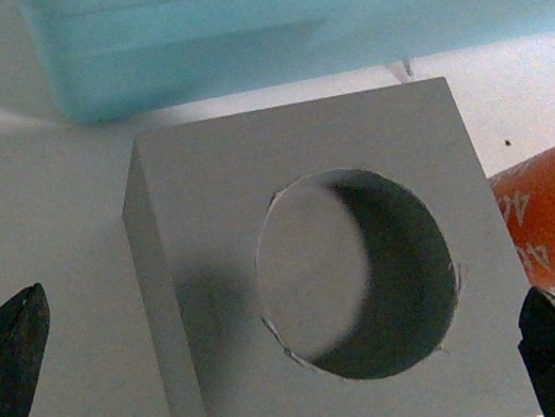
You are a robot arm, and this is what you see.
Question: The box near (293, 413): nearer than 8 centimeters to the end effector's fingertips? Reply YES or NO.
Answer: YES

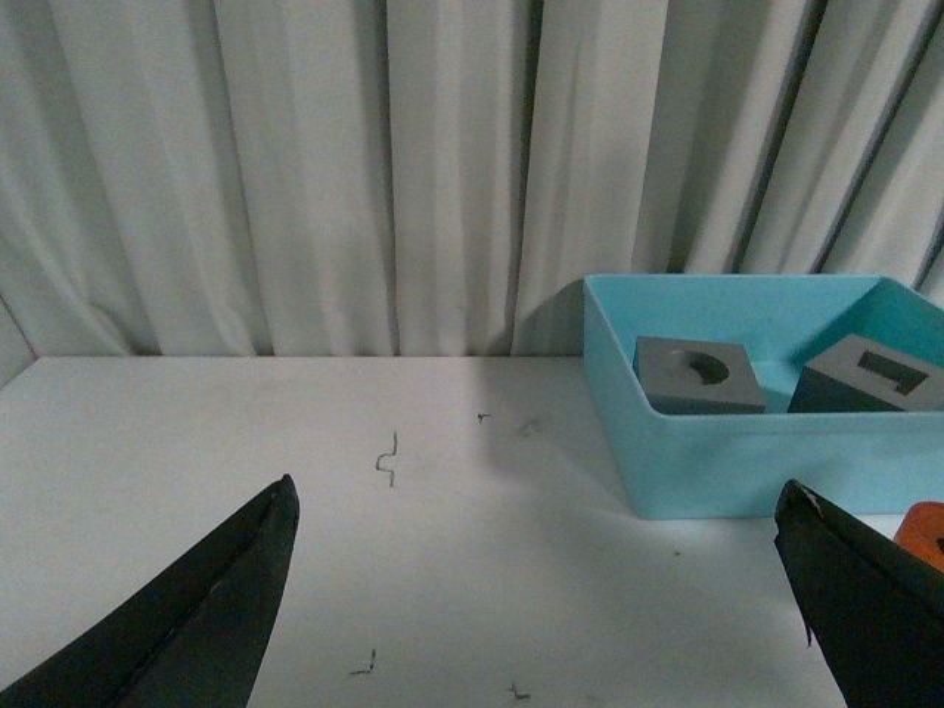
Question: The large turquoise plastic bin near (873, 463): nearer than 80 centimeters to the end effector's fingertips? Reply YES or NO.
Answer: YES

